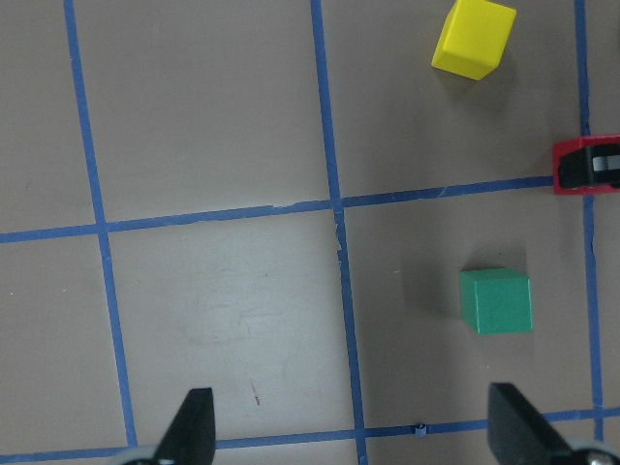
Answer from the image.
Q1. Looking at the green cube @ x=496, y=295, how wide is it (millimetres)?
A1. around 63 mm

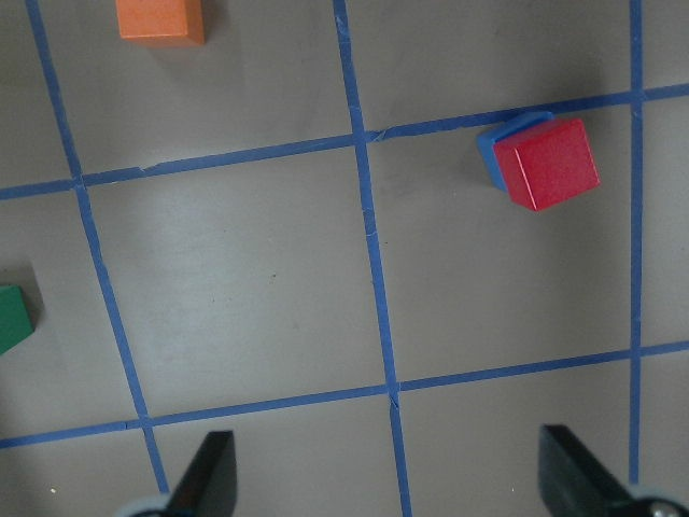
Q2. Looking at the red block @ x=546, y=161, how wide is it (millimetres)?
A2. around 62 mm

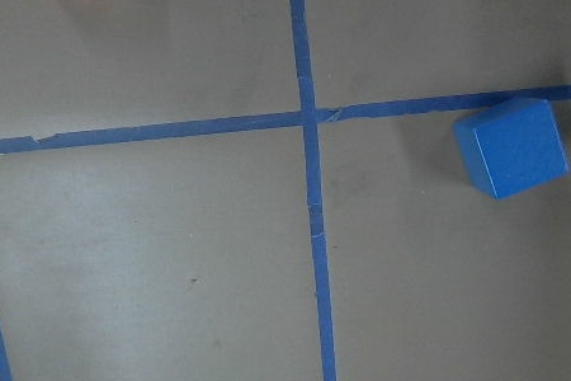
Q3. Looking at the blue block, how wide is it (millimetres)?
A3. around 63 mm

